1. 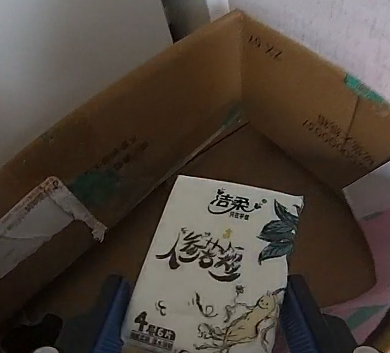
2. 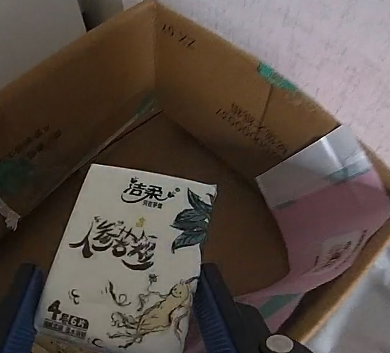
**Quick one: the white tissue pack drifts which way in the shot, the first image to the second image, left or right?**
left

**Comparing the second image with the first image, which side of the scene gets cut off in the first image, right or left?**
right

